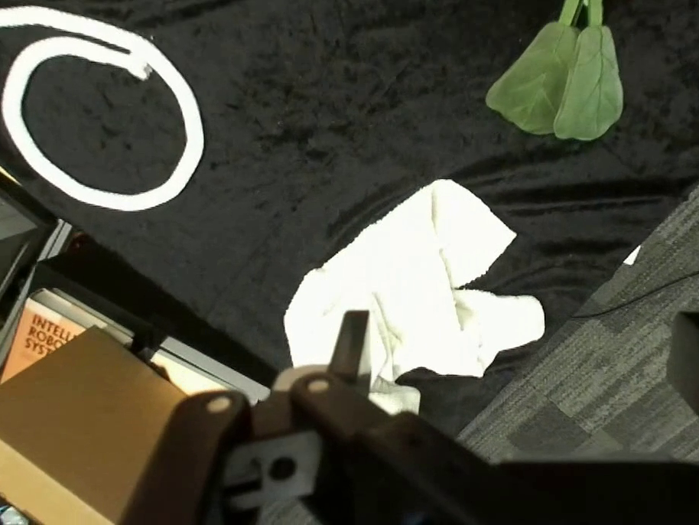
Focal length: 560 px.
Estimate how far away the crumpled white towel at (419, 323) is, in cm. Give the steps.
Physical size ≈ 16.2 cm
Edge pixels: (359, 233), (454, 375)
Size in pixels = √((454 − 359)² + (375 − 233)²) = 171 px
Depth = focal length × physical size / size in pixels = 560 × 16.2 / 171 = 53.1 cm
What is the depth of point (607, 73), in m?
0.403
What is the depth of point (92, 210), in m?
0.538
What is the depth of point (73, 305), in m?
1.035
